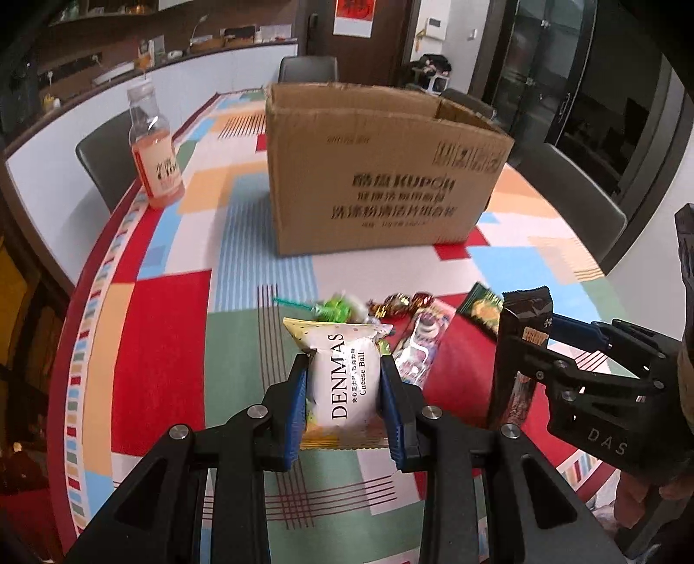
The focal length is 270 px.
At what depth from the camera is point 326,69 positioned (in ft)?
4.05

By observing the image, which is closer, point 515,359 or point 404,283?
point 515,359

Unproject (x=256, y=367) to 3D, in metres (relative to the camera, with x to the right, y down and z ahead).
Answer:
(-0.069, 0.058, 0.200)

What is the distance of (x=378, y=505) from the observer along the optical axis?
0.472 feet

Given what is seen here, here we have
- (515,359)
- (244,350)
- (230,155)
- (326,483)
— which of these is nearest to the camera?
(515,359)

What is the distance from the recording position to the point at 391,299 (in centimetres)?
22.9

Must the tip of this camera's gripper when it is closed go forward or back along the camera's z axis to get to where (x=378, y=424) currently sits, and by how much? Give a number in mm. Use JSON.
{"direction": "back", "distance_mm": 37}

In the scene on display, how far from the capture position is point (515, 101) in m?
1.13

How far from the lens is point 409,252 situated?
0.29 m

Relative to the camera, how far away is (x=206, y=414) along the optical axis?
0.559ft

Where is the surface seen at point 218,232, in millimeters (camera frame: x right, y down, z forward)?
(-148, -74, 286)

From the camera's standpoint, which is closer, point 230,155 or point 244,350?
point 244,350

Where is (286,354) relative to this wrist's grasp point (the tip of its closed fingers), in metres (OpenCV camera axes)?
(-0.046, 0.013, 0.078)

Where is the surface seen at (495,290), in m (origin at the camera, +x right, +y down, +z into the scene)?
(0.175, -0.005, 0.273)

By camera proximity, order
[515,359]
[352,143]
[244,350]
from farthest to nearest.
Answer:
[244,350] > [352,143] > [515,359]

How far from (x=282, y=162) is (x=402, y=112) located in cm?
21.0

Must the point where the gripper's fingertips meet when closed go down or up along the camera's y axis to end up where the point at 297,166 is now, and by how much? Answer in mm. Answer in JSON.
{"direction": "up", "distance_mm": 133}

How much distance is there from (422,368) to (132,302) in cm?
28.9

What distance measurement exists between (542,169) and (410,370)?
0.74 meters

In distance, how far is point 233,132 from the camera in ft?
1.59

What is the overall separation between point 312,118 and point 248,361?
0.625 ft

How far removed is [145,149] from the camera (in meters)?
0.24

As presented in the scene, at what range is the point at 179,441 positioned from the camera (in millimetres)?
57

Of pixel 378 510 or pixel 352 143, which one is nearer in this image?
pixel 378 510

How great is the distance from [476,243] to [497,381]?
0.749 ft

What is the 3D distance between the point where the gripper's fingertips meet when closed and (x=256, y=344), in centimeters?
10.9

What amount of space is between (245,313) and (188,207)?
0.680 feet
